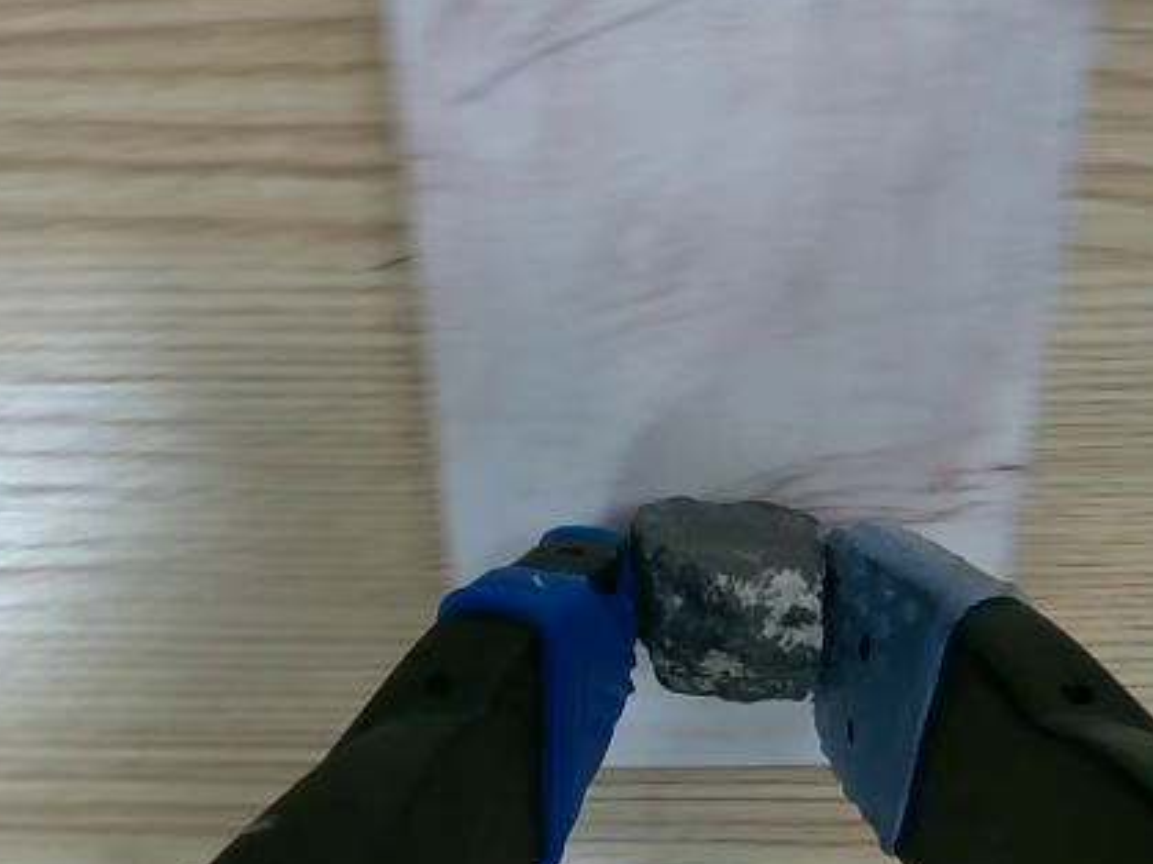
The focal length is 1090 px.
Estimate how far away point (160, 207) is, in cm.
11.3
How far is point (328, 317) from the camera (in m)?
0.119
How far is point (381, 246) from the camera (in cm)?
11.5
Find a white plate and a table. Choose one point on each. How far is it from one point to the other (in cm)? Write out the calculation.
White plate: pixel (741, 221), depth ≈ 10.3 cm
Table: pixel (67, 304), depth ≈ 11.8 cm
Gap in the image plane ≈ 7.3 cm
Depth gap = 11.8 − 10.3 = 1.5 cm
Total distance = √(gap in the image plane² + depth gap²) = √(7.3² + 1.5²) = 7.5 cm
